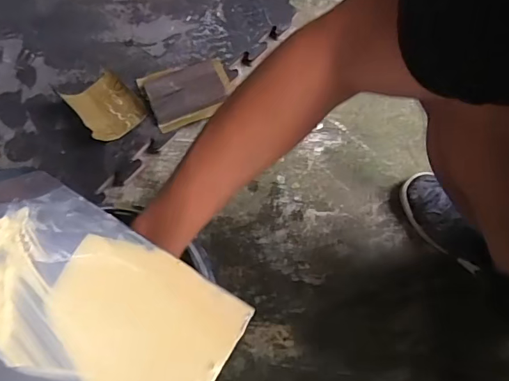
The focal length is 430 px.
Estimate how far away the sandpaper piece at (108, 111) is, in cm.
74.6
